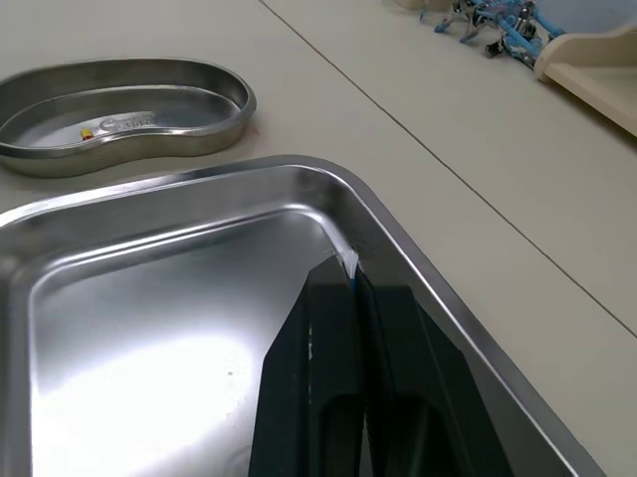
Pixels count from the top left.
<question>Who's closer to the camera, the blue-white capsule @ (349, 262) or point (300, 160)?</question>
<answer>The blue-white capsule @ (349, 262)</answer>
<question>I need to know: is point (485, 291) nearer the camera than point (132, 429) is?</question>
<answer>No</answer>
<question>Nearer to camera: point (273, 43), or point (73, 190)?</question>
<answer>Point (73, 190)</answer>
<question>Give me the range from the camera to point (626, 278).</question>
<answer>Around 24.3 cm</answer>
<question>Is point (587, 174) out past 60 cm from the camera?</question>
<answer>No</answer>
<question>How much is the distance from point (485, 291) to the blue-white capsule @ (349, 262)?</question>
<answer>Around 16.0 cm</answer>
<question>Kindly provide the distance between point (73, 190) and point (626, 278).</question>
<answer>Around 34.8 cm</answer>
